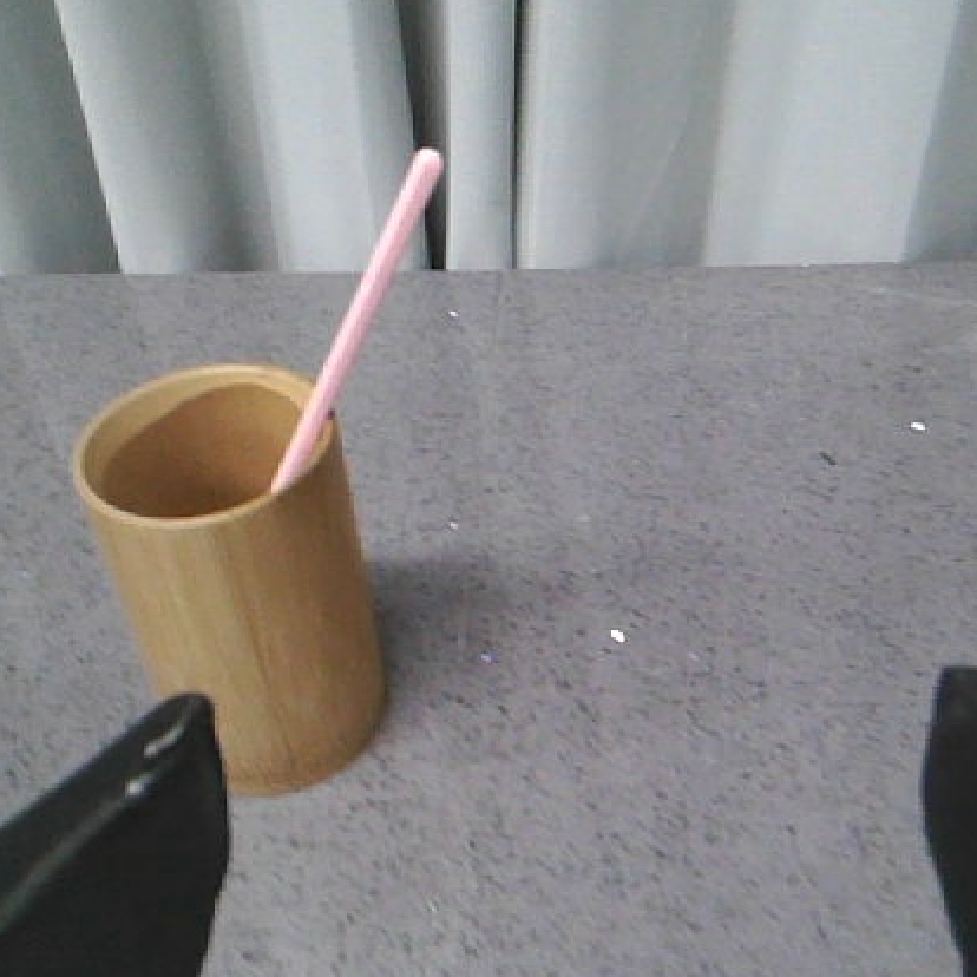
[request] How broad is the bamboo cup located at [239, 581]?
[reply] Probably around 7.4 centimetres.
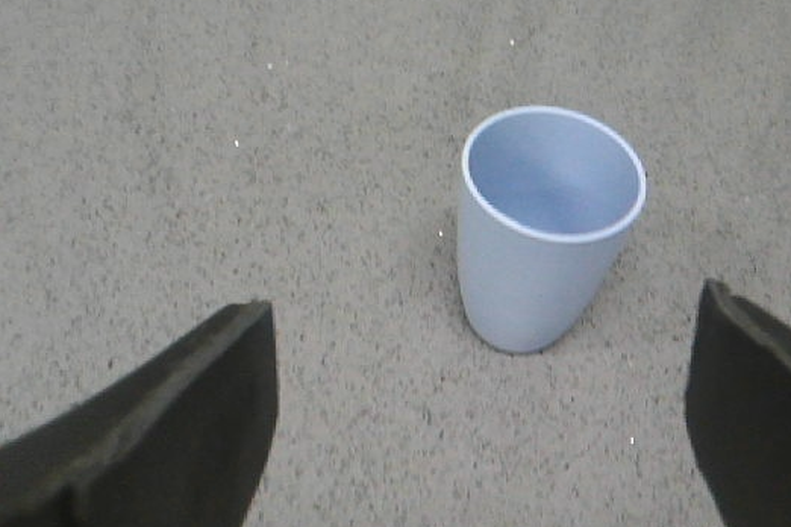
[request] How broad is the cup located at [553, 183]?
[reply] Probably around 7.3 centimetres.
